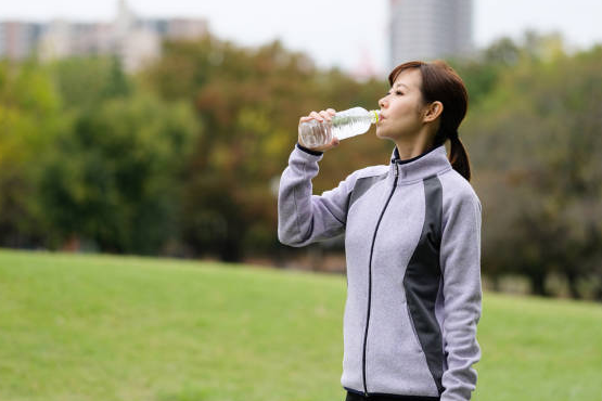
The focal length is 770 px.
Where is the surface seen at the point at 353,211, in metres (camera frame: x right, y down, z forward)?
(0.20, 0.04, 3.00)

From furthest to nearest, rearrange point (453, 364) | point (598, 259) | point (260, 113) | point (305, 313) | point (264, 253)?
1. point (264, 253)
2. point (260, 113)
3. point (598, 259)
4. point (305, 313)
5. point (453, 364)

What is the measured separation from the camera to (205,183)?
123ft

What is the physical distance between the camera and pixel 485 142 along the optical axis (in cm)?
3274

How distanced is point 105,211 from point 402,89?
32644 millimetres

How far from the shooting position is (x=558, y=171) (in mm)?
30615

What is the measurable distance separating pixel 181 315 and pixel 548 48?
45397 mm

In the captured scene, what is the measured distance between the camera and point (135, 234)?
3651 centimetres

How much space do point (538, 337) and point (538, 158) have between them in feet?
61.8

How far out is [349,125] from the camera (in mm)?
3325

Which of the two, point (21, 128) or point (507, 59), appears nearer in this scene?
point (21, 128)

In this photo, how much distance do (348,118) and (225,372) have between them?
290 inches

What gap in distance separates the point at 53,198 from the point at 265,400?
89.2ft

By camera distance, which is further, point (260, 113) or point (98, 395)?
point (260, 113)

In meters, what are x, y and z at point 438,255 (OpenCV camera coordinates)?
(0.49, 0.19, 2.74)

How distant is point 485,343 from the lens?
12.3m

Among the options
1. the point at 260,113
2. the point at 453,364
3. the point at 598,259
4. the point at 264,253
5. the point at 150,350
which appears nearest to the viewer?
the point at 453,364

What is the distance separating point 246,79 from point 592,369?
3076 centimetres

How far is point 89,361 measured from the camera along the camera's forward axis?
955cm

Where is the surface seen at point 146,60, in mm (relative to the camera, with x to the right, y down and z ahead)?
(-8596, -7839, 43076)

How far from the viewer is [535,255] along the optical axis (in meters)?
31.0

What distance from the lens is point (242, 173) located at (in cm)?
3778
